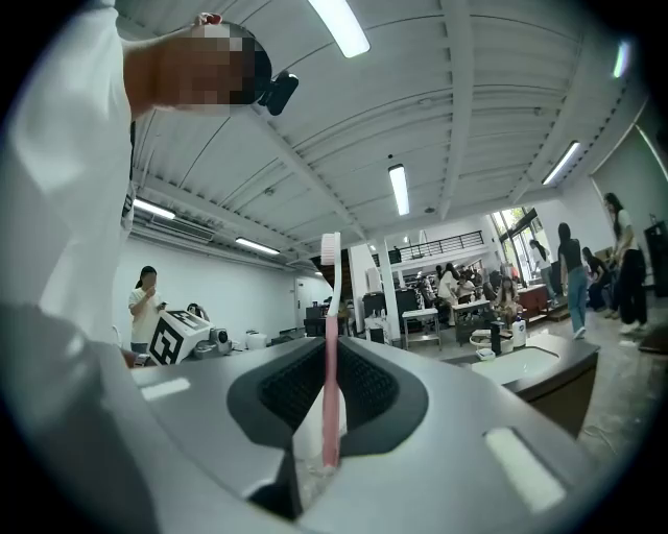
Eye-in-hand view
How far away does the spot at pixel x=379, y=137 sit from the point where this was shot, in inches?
I'd say 58.2 inches.
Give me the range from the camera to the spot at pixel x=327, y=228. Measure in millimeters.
The spot at pixel x=327, y=228 sits about 3655 millimeters away.
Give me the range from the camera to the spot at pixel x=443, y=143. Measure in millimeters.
The depth is 1479 millimeters.
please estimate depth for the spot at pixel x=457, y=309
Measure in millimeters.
About 2502 millimeters.
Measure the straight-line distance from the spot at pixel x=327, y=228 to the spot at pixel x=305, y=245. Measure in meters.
Straight line: 1.030 meters.
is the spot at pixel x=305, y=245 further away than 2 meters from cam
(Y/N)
Y
